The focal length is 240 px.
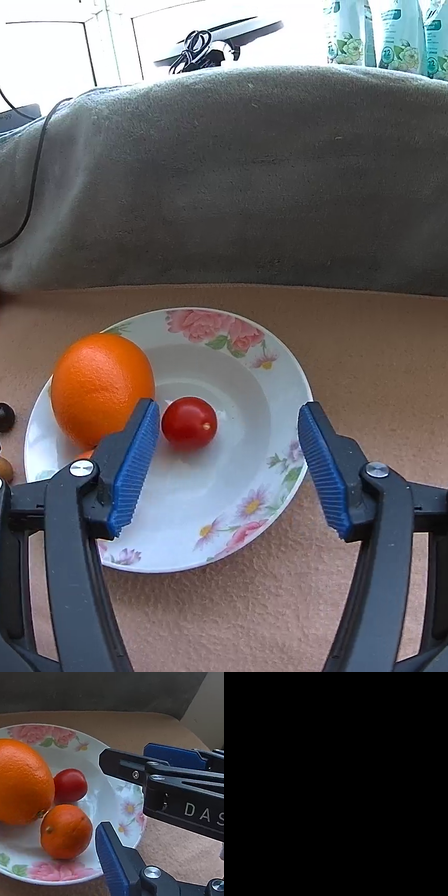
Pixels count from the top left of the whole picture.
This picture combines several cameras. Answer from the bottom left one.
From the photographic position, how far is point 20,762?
0.523ft

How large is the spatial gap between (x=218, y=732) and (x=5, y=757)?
66.3cm

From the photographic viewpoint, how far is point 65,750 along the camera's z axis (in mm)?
256

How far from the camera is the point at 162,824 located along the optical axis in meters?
0.257

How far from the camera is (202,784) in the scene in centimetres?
10.5

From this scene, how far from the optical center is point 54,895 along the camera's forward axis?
0.163 m

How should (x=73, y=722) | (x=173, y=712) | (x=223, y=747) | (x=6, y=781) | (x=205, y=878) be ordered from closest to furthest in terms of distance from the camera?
(x=6, y=781) < (x=205, y=878) < (x=73, y=722) < (x=173, y=712) < (x=223, y=747)

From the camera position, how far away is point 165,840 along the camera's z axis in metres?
0.242

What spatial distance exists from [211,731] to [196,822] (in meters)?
0.611

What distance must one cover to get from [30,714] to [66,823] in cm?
19.3

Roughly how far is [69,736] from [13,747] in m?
0.103

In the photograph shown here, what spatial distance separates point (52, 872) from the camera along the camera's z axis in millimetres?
152

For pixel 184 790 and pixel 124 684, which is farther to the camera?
pixel 124 684

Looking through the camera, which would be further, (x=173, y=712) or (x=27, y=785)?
(x=173, y=712)

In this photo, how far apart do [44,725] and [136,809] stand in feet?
0.448

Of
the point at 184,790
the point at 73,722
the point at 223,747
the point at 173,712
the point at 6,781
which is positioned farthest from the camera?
the point at 223,747

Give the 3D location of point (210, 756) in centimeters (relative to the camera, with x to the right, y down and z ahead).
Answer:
(7.8, -2.0, 17.3)

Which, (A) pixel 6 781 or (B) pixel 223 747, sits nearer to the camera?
(A) pixel 6 781

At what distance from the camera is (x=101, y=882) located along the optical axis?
0.607 ft

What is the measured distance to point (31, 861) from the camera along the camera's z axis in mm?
157

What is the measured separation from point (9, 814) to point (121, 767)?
8.6 centimetres

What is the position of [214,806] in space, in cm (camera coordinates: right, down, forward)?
(4.5, 1.0, 9.5)

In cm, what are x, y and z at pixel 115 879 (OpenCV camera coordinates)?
(0.3, 3.6, 8.7)
